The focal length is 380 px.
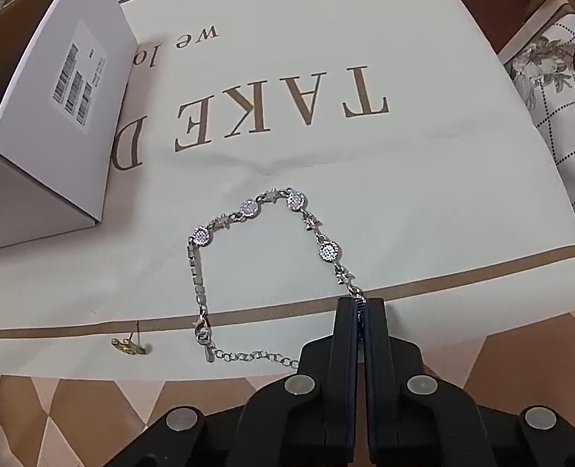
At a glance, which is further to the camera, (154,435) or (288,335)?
(288,335)

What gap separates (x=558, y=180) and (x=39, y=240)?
252mm

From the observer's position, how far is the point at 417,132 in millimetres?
144

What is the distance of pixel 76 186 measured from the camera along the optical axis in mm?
146

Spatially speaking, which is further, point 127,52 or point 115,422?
point 127,52

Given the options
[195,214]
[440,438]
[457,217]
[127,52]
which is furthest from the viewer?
[127,52]

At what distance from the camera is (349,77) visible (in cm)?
15.9

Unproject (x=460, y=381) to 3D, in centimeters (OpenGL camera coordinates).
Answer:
(5.7, -5.2, -11.4)

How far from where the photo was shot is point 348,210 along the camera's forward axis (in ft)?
0.461

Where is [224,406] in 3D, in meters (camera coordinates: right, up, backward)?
(-0.026, -0.063, -0.130)

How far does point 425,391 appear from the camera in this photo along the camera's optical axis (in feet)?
0.245

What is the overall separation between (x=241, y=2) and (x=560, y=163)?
42.1cm

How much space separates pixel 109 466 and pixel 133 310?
95 millimetres

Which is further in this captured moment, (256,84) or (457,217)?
(256,84)

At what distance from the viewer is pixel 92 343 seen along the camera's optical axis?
149 mm

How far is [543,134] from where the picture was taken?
0.397 metres

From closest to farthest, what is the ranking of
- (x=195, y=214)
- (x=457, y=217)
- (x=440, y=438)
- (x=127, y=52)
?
(x=440, y=438) < (x=457, y=217) < (x=195, y=214) < (x=127, y=52)

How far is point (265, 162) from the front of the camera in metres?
0.154

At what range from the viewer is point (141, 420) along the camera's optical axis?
5.30 inches

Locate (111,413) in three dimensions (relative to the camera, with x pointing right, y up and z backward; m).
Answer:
(-0.078, -0.076, -0.138)

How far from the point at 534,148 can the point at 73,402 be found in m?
0.233

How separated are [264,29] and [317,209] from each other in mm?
107

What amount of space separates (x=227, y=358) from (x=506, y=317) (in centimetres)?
10.2
